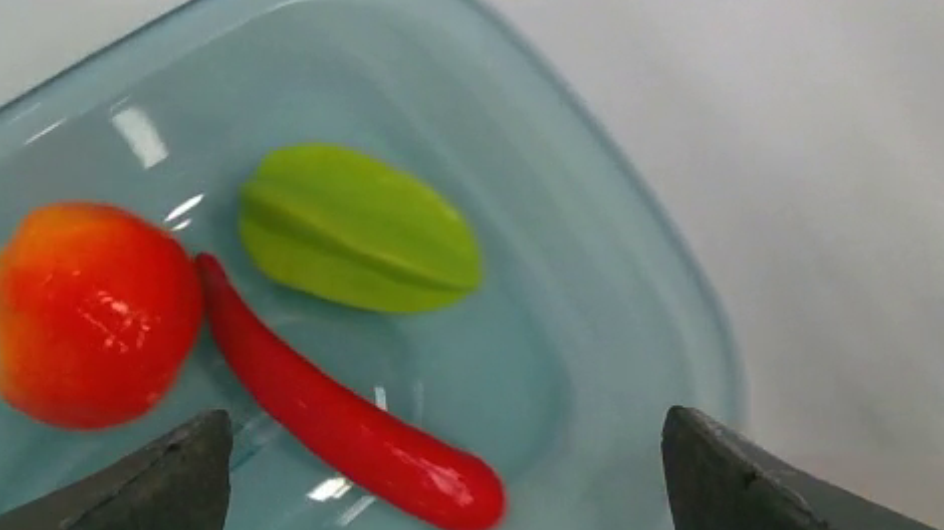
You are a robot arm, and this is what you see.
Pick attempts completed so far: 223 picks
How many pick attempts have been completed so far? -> So far, 223 picks have been completed.
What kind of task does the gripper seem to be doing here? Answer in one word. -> Picking
What is the length of the green starfruit seen at (362, 227) at its widest or tallest, whichever is longer? -> Approx. 98 mm.
Determine the physical width of the green starfruit seen at (362, 227). -> Approx. 59 mm.
Give me the direct distance from the green starfruit seen at (362, 227) to the red chili seen at (338, 420). -> Approx. 75 mm.
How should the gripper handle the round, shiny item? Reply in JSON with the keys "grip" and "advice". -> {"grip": "gentle", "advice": "Close the fingers evenly around its widest part so it does not roll or slip."}
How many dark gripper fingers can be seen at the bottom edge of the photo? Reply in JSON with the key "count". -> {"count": 2}
